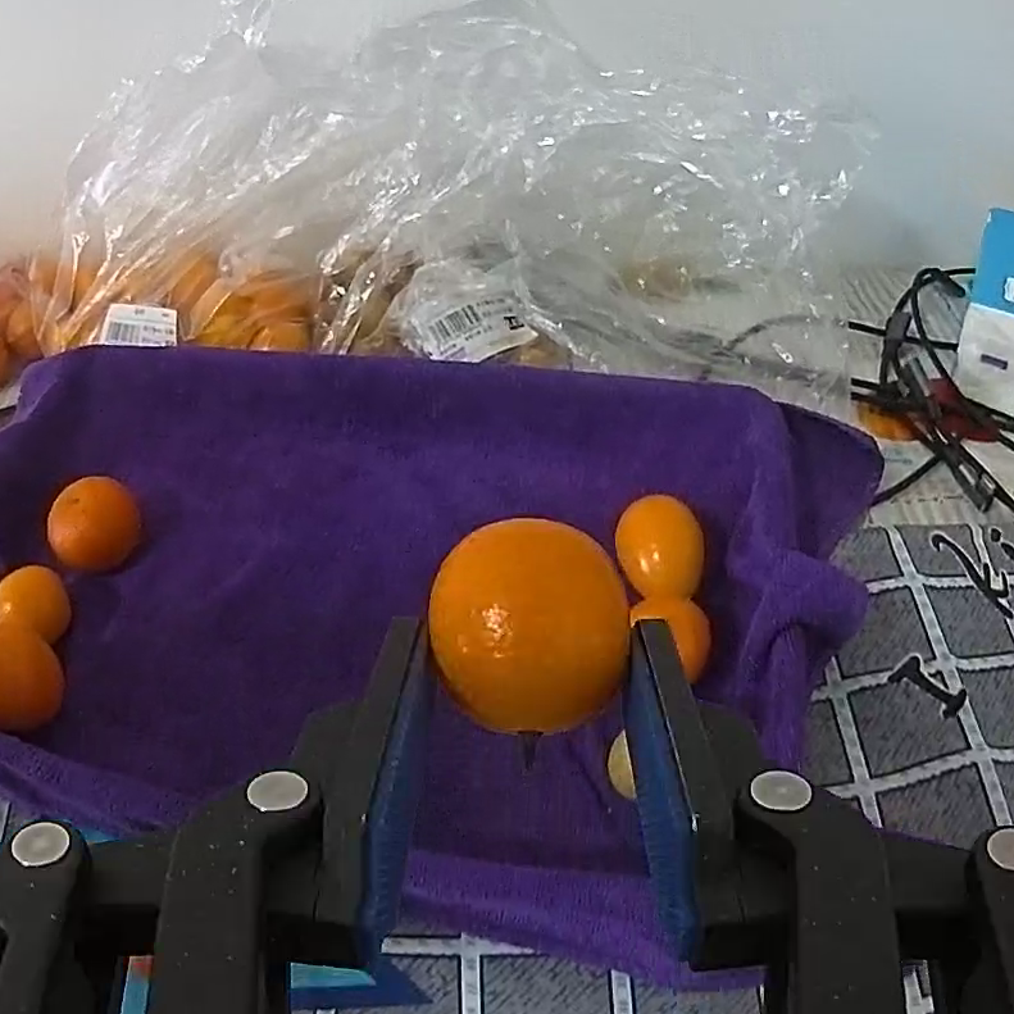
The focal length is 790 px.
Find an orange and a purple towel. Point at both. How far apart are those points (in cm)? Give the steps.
Orange: pixel (523, 606), depth ≈ 10.8 cm
Purple towel: pixel (303, 490), depth ≈ 32.6 cm
Offset across the image ≈ 9.4 cm
Depth offset = 32.6 - 10.8 = 21.8 cm
Total distance = sqrt(offset across the image^2 + depth offset^2) = sqrt(9.4^2 + 21.8^2) = 23.7 cm
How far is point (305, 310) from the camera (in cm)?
39.5
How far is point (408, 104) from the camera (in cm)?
37.7
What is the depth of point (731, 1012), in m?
0.18
